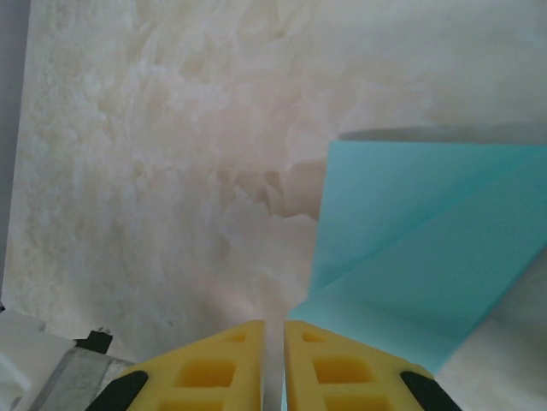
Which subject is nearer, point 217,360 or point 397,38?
point 217,360

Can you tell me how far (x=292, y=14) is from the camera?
0.526ft

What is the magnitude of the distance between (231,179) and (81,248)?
211mm

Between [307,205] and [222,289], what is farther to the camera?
[222,289]

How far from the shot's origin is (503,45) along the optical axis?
0.10 m

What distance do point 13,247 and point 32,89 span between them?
22.3 cm

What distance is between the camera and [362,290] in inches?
4.61

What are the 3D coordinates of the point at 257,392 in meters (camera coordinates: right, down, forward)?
(-0.003, 0.037, 0.068)

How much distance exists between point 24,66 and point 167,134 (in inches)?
16.94

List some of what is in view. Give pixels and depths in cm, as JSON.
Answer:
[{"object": "paper", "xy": [410, 231], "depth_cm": 10.9}]

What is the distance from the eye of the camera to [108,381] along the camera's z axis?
103 mm

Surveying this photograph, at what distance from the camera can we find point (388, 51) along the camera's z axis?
0.423 feet

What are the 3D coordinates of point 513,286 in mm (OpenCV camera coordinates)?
(72, 23, 101)

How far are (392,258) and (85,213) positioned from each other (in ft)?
0.96

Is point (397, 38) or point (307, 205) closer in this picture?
point (397, 38)

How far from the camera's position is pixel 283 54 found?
0.535 ft

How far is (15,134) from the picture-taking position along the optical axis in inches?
19.87

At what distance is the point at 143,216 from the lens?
24.1cm
